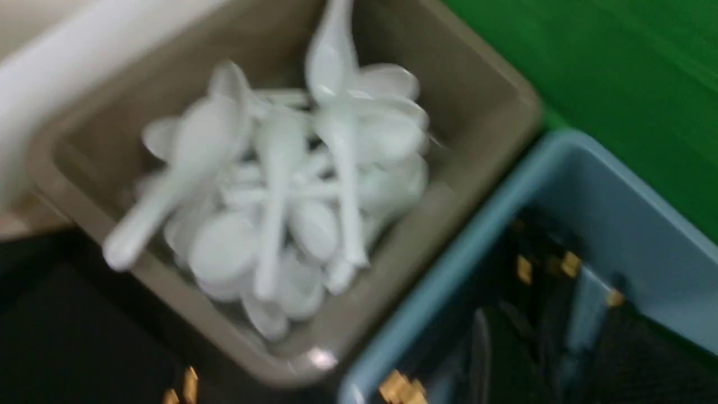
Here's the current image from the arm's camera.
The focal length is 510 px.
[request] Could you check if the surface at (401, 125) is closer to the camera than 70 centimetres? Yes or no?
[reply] yes
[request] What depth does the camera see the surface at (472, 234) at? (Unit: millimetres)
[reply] Roughly 344 millimetres.
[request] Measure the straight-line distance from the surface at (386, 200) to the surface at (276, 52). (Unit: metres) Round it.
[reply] Approximately 0.16 metres.
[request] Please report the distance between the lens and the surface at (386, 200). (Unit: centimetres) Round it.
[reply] About 39 centimetres from the camera.
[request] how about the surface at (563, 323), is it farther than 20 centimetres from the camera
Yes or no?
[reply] yes
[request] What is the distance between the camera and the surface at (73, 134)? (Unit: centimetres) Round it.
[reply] Looks like 31 centimetres.
